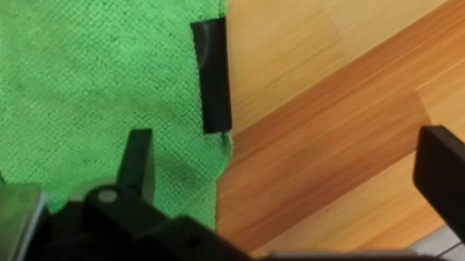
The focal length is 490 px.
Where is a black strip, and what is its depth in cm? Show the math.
Pixel: (209, 29)
Edges: (207, 20), (221, 132)
Size in the image = sqrt((221 - 207)^2 + (132 - 20)^2) = 113 px
Real size: about 5.0 cm
Depth = focal length * real size / size in the image = 490 * 5.0 / 113 = 21.7 cm
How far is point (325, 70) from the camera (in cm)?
22.4
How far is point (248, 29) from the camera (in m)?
0.215
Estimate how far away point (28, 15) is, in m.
0.193
